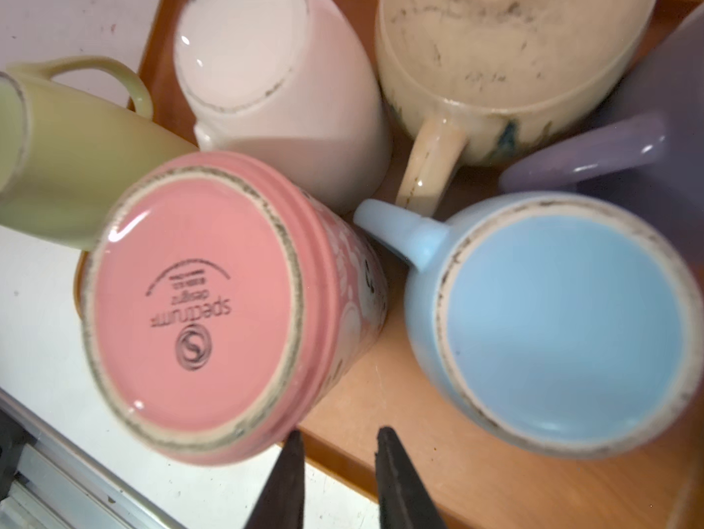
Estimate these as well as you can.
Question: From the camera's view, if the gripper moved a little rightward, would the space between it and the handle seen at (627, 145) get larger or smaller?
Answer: smaller

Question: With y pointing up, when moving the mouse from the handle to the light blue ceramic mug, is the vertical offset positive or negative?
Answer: negative

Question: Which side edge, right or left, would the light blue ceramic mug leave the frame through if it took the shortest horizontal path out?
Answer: right

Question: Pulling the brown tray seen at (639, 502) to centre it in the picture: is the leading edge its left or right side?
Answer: left

